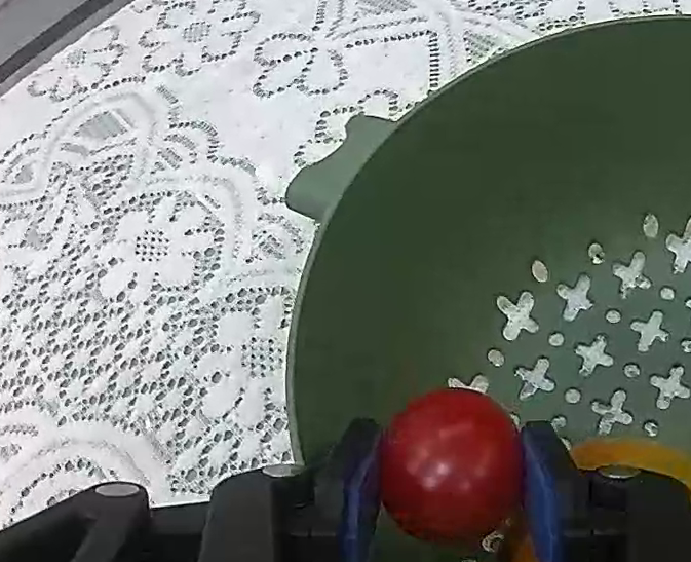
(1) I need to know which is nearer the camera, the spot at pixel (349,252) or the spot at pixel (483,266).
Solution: It's the spot at pixel (349,252).
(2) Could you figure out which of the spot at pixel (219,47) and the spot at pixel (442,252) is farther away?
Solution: I think the spot at pixel (219,47).
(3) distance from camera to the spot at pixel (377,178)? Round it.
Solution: The spot at pixel (377,178) sits about 19 centimetres away.
